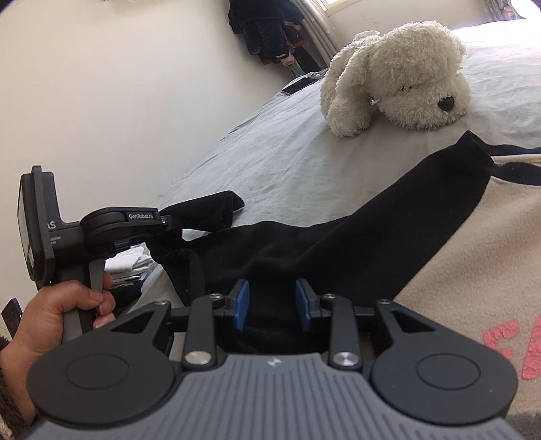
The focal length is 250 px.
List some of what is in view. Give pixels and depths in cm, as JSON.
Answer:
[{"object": "white plush dog", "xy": [399, 74], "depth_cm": 19.3}]

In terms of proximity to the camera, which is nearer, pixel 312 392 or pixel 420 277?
pixel 312 392

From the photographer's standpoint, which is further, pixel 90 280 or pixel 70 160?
pixel 70 160

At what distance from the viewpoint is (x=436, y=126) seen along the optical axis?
20.1 centimetres

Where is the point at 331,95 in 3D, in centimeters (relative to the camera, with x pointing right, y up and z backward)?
(9.2, 20.2, -35.1)

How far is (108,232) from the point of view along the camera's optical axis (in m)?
0.164

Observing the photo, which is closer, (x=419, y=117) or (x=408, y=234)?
(x=408, y=234)

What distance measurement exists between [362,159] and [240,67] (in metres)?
2.139

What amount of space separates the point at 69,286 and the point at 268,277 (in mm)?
155

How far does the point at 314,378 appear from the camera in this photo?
50 mm

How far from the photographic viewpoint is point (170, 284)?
0.864ft

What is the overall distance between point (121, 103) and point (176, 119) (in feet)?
1.359

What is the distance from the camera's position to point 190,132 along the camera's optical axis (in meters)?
1.616

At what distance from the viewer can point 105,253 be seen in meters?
0.182

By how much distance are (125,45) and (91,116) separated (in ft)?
2.052

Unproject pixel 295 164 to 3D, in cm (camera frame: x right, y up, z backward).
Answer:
(3.0, 7.8, -31.8)

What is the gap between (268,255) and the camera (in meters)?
0.174

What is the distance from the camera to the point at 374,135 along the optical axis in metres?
0.259
